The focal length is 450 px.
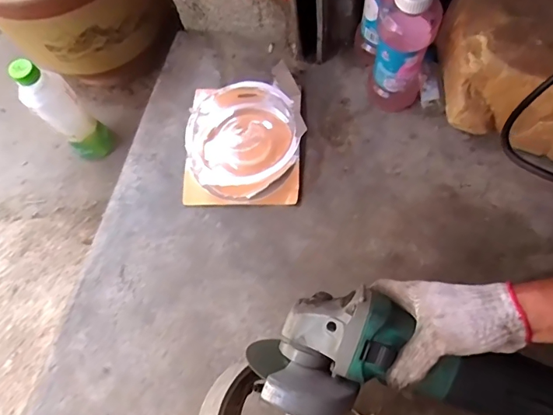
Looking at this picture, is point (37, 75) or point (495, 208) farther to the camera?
point (37, 75)

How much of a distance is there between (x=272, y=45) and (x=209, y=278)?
0.37 meters

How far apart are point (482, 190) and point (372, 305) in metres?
0.31

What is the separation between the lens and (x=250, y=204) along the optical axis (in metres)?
0.61

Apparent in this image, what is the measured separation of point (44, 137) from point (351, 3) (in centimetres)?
55.4

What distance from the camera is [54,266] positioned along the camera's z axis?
661mm

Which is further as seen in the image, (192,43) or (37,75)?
(192,43)

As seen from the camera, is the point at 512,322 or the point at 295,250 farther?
the point at 295,250

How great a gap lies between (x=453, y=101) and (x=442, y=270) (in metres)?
0.21

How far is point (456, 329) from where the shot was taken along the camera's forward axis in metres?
0.34

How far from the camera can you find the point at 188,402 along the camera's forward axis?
21.21 inches

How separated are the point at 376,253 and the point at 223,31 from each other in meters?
0.42

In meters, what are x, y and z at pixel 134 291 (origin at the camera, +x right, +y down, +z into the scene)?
(-0.175, 0.107, 0.593)

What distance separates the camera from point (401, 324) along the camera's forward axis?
0.38 meters

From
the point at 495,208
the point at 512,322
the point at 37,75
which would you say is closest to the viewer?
the point at 512,322

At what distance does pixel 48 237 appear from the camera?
71.2 centimetres

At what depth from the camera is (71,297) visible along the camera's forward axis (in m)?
0.61

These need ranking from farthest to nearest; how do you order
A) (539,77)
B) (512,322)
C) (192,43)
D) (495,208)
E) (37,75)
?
1. (192,43)
2. (37,75)
3. (495,208)
4. (539,77)
5. (512,322)

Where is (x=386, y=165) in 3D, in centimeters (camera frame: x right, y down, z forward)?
(15.4, -5.8, 61.9)

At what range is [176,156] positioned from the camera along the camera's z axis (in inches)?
25.75

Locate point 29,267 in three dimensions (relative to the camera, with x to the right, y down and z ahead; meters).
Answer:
(-0.336, 0.085, 0.670)

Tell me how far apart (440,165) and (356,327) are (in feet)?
1.09

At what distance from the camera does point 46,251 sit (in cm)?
68.2
